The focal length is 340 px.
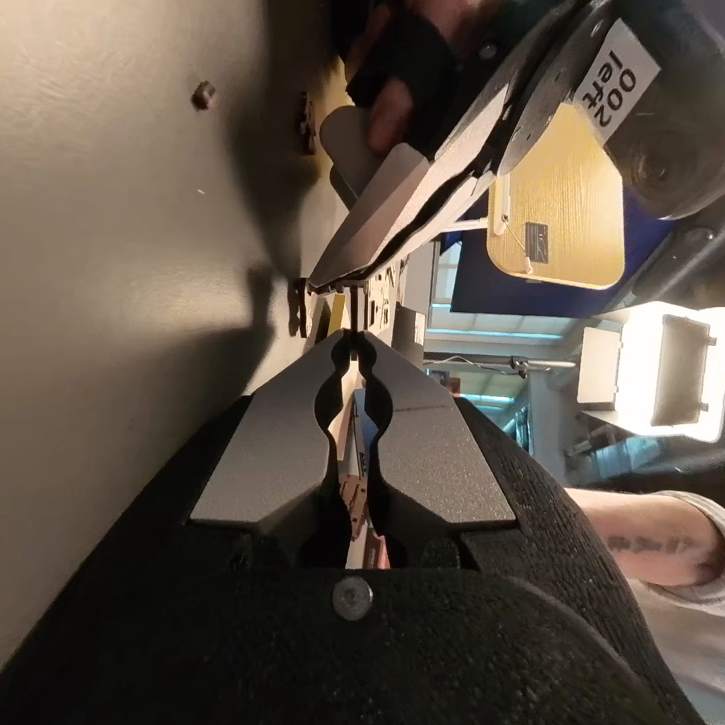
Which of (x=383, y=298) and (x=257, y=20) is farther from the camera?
(x=383, y=298)

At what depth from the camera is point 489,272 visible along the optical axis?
2.073 meters

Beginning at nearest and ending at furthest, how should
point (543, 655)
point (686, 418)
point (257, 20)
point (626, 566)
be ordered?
point (543, 655) < point (257, 20) < point (626, 566) < point (686, 418)

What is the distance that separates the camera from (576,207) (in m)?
0.580

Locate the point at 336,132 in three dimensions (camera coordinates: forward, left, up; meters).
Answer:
(0.142, 0.011, 0.097)

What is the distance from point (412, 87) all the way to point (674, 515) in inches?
17.72

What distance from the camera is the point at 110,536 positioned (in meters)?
0.061

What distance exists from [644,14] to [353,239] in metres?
0.141

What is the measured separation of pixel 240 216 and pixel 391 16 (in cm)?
11.6

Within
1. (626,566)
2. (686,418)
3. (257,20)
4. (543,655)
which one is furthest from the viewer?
(686,418)

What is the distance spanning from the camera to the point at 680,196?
0.474ft

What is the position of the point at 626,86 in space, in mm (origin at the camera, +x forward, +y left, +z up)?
(147, -112, 118)

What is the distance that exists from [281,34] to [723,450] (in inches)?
134.03

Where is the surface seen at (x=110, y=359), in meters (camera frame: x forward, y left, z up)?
(0.061, 0.046, 0.001)

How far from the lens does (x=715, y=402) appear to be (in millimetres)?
528

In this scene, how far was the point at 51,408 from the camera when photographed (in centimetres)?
5.2

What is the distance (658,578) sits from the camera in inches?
13.83

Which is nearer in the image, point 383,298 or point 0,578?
point 0,578

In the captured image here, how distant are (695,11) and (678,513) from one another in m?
0.409

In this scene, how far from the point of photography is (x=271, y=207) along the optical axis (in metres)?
0.119

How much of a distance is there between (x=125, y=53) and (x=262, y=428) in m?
0.078

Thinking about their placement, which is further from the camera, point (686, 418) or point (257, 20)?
point (686, 418)

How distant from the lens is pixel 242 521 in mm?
64
